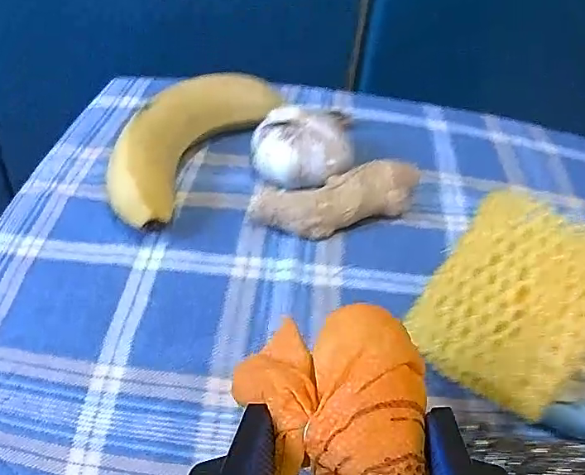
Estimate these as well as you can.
1. Tell me the distance between the camera and point 120,247. I need it in centimetres. Roughly is fine.
About 24 cm.
2. Tell me the distance between the camera and point 395,374. I need it in centimetres. Roughly is fine.
About 11 cm.
3. Tell me the distance between the camera and point 497,329. I need it in centimetres. Roughly is fine.
About 17 cm.
4. Tell me the distance between the camera and point 222,38. I need it in centimetres. Roughly is fine.
About 46 cm.
5. Tell me the distance between the camera and point 152,406. I need it in centimetres. Roughly is fine.
About 18 cm.
6. Tell me the distance between the camera and point 354,212. I need it in centimetres. Roughly is fine.
About 25 cm.
